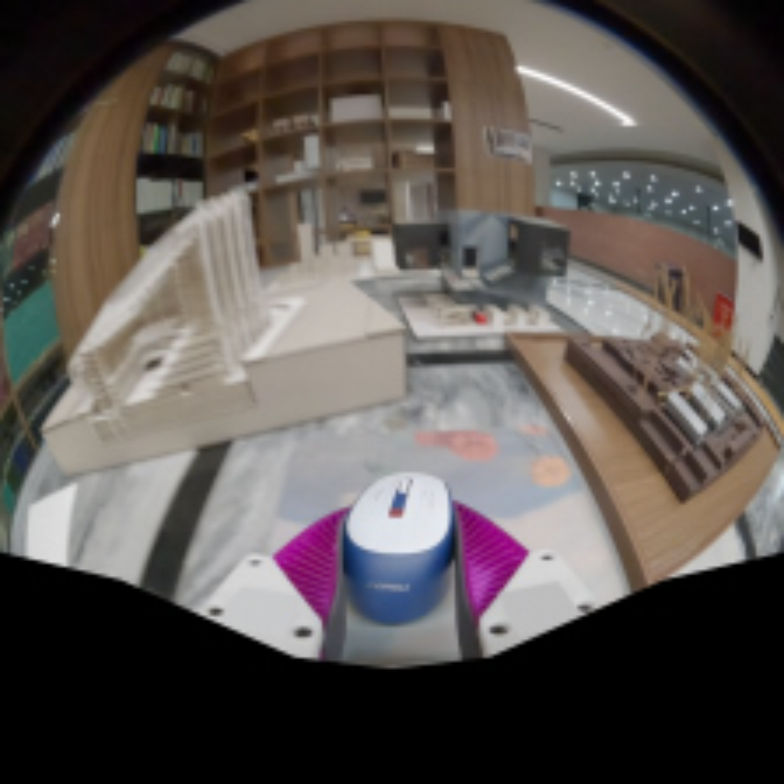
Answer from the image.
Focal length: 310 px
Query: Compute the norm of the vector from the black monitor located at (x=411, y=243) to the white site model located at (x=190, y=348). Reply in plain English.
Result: The estimated distance from the white site model located at (x=190, y=348) to the black monitor located at (x=411, y=243) is 44.0 cm.
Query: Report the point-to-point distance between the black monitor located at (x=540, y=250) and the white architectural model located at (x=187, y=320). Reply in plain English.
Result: The vector from the black monitor located at (x=540, y=250) to the white architectural model located at (x=187, y=320) has a length of 54.2 cm.
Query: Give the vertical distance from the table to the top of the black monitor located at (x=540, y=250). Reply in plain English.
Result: Measured up from the table, the highest point of the black monitor located at (x=540, y=250) is at 19.8 cm.
